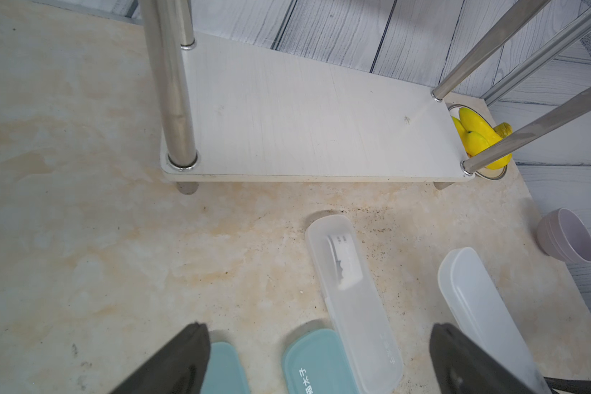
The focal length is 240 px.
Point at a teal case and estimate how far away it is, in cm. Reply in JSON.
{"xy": [317, 371], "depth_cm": 26.7}
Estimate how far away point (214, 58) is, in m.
0.306
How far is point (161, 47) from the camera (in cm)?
13.9
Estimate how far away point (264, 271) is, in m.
0.300
